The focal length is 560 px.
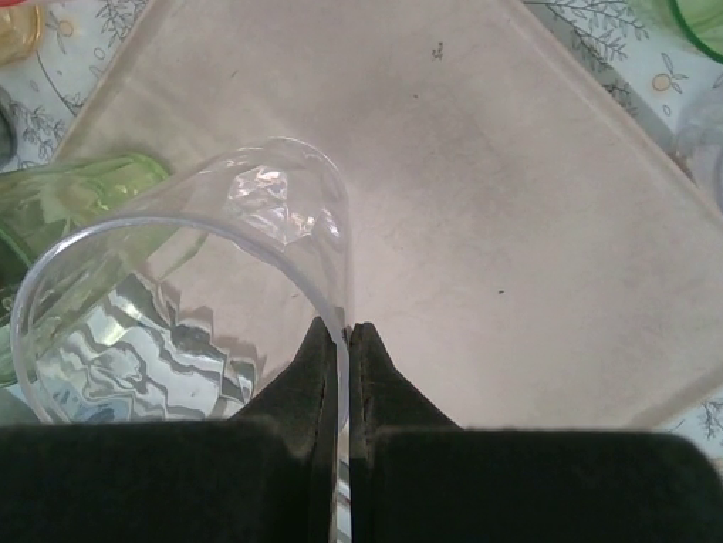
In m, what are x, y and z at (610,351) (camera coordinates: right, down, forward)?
(0.150, 0.048, 0.339)

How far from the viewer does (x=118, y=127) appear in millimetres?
324

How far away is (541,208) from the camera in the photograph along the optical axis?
310 millimetres

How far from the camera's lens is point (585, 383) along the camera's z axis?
0.350m

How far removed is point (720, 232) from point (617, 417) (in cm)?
13.0

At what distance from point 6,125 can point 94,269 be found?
24.0 cm

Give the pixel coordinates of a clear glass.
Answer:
(182,304)

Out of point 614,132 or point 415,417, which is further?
point 614,132

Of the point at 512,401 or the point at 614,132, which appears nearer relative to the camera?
the point at 614,132

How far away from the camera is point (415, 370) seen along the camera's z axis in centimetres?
36.4

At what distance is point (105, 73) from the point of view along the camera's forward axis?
303 mm

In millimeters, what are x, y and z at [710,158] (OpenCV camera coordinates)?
(182, -59, 289)

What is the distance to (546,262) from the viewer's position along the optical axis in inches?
12.68

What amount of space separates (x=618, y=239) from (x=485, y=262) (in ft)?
0.242

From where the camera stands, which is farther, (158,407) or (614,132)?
(614,132)

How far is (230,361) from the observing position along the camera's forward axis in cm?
17.7

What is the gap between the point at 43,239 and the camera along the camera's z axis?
0.215 meters

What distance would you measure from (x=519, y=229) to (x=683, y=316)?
10.9 centimetres
